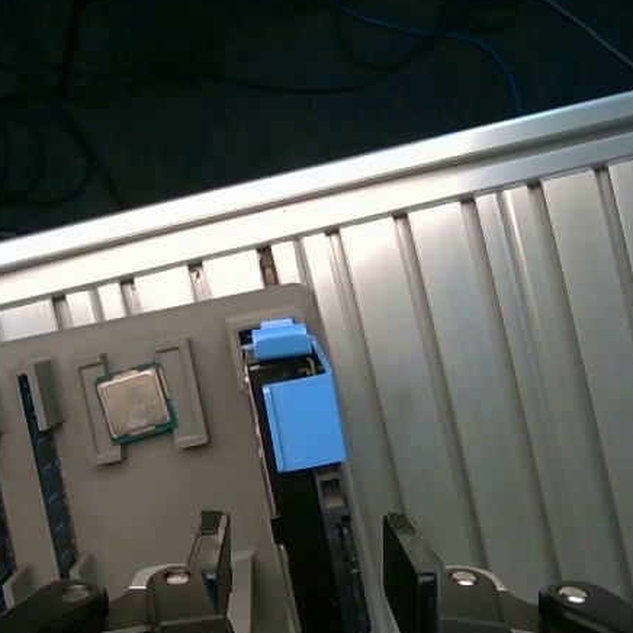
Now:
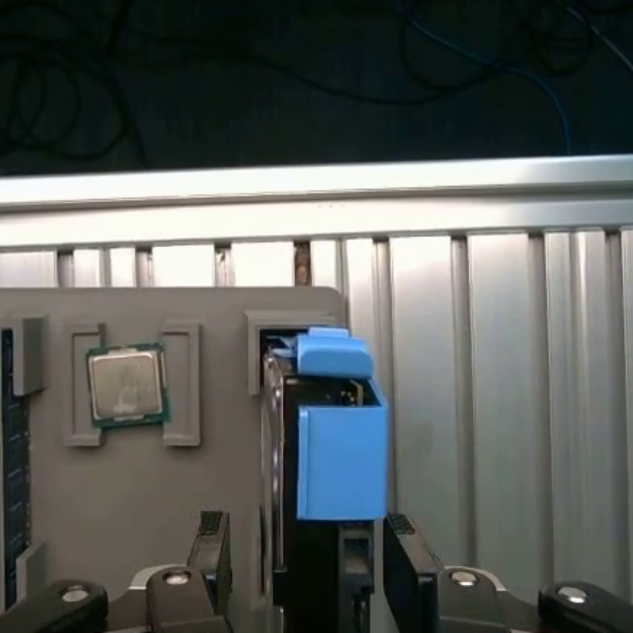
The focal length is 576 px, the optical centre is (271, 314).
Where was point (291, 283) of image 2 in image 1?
[261, 286]
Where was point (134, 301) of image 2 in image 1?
[127, 329]
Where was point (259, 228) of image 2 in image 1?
[223, 243]
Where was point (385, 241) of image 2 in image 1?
[336, 233]
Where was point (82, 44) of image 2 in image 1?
[34, 94]
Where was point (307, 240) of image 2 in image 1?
[267, 245]
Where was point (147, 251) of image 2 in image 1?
[130, 283]
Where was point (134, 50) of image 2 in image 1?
[85, 89]
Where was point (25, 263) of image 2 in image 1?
[25, 315]
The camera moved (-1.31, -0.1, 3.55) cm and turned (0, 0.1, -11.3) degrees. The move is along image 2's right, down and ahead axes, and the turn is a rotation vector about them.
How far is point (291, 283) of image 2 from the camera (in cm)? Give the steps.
Same point in image 1: (261, 286)
Lens distortion: small
Corrected for the turn = (261, 286) rotated by (0, -0.1, 11.3) degrees = (266, 284)
Disparity in x = 266 - 291 = -25 px
Pixels from centre = 266 - 271 = -5 px
Depth = (focal length * move right - pixels from centre * move ahead) / disparity = (576 * (-1.31) - (-5) * 3.55) / (-25) = (-754.56 - (-17.75)) / (-25) = -736.81 / (-25) = 29.5 cm
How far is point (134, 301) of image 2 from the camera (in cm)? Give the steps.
Same point in image 1: (127, 329)
Lens distortion: small
Corrected for the turn = (127, 329) rotated by (0, -0.1, 11.3) degrees = (126, 300)
Disparity in x = 126 - 134 = -8 px, too small to triangulate
Depth by eye ~ 28.1 cm
